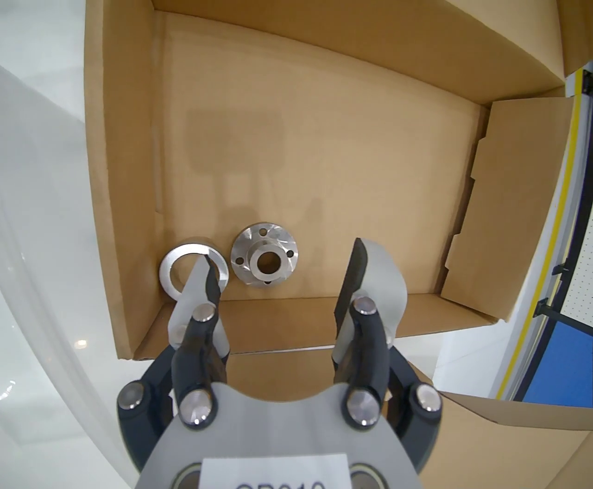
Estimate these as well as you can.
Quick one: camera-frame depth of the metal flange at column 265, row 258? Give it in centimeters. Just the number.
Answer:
18.7
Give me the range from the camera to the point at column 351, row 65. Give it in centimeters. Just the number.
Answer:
16.7
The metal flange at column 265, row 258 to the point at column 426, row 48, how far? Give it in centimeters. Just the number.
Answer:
19.8
